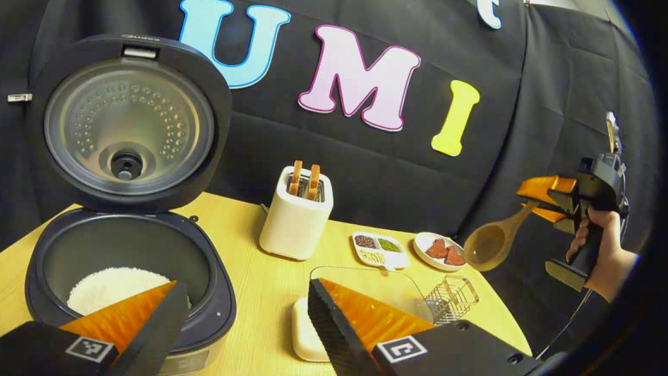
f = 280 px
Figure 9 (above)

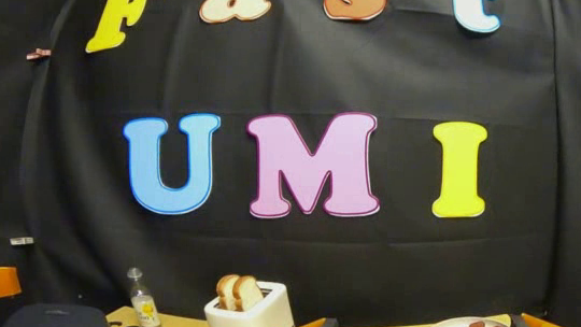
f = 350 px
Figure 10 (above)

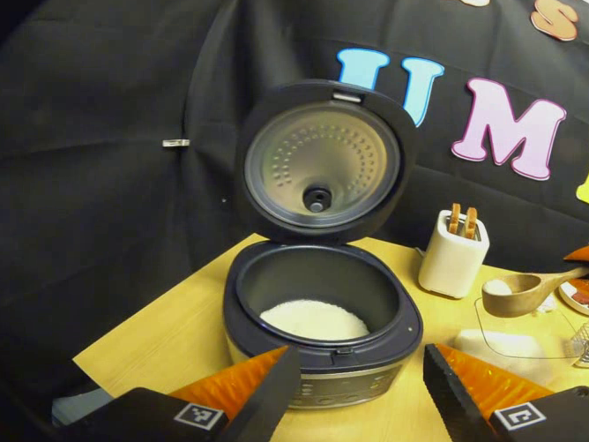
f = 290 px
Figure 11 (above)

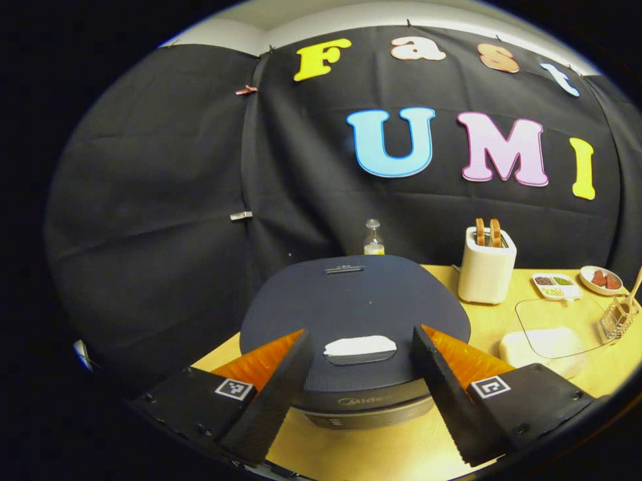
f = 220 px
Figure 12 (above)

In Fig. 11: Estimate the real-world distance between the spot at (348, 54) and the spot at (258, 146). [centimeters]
I'd say 65.0 centimetres.
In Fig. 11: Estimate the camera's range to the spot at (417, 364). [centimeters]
It's about 35.7 centimetres away.
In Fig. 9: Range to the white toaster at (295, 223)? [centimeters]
Roughly 53.5 centimetres from the viewpoint.
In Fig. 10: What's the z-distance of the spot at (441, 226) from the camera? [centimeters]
89.7 centimetres.
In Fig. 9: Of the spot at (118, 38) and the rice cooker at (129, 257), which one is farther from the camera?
The rice cooker at (129, 257), I'd say.
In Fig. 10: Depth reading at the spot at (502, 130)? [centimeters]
About 91.1 centimetres.
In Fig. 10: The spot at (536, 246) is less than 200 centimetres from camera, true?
yes
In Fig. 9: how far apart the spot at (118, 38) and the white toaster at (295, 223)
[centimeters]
That's roughly 46.2 centimetres.
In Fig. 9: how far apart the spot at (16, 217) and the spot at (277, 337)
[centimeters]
Roughly 90.1 centimetres in a straight line.
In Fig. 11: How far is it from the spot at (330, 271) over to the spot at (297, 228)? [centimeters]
It's about 8.8 centimetres.
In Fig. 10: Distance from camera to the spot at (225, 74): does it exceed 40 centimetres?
yes
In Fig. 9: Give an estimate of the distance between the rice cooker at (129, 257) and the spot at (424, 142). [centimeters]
About 87.7 centimetres apart.
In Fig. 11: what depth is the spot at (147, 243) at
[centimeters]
Close to 85.4 centimetres.
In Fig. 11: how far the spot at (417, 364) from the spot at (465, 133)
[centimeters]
70.5 centimetres
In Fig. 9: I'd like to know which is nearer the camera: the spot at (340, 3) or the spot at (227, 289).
It's the spot at (227, 289).
